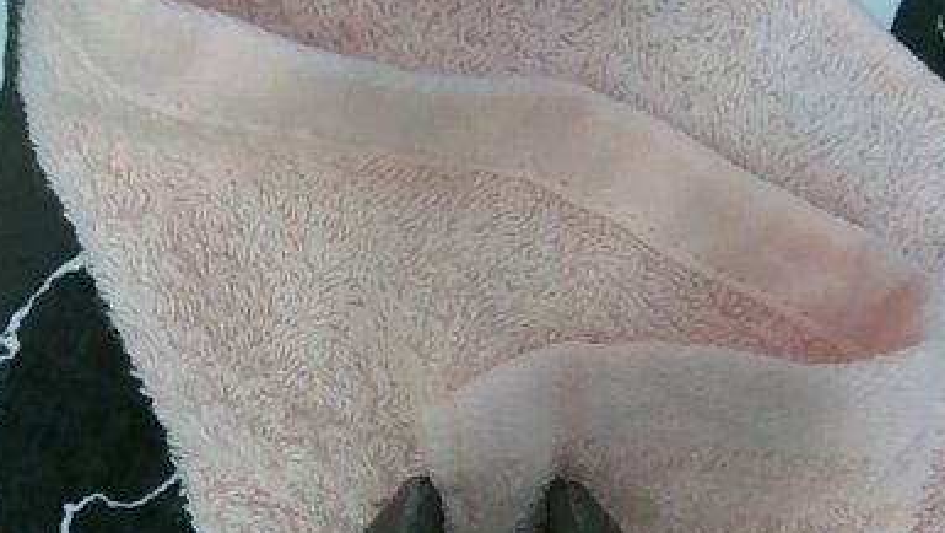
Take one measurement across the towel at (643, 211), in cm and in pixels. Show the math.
True size ≈ 12.5 cm
Edge pixels: (163, 419), (940, 84)
Size in pixels = sqrt((940 - 163)^2 + (419 - 84)^2) = 846 px
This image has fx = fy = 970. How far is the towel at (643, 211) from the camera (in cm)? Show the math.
Depth = focal length * true size / size in pixels = 970 * 12.5 / 846 = 14.3 cm
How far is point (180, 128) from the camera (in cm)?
13.7
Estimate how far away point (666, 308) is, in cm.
13.8
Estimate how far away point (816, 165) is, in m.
0.13
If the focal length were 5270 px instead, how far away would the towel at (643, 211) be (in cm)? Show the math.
Depth = focal length * true size / size in pixels = 5270 * 12.5 / 846 = 77.9 cm
